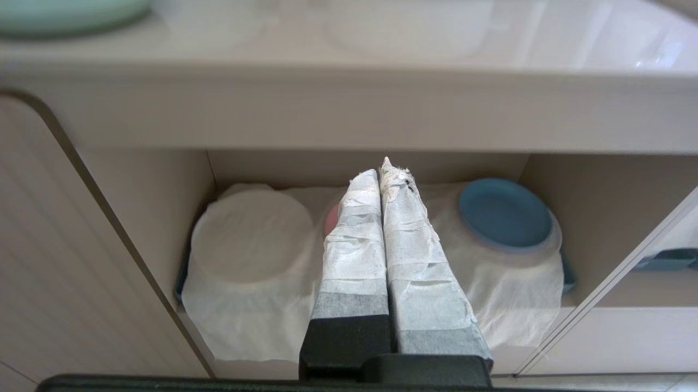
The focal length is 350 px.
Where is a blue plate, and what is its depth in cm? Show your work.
Pixel: (505, 214)
Edges: (461, 193), (547, 236)
Apparent span = √((547 - 461)² + (236 - 193)²) = 96 px
Physical span ≈ 18.7 cm
Distance = focal length × physical span / apparent span = 350 × 18.7 / 96 = 68.2 cm
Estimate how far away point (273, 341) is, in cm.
72.1
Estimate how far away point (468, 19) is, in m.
0.428
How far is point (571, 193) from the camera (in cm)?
70.9
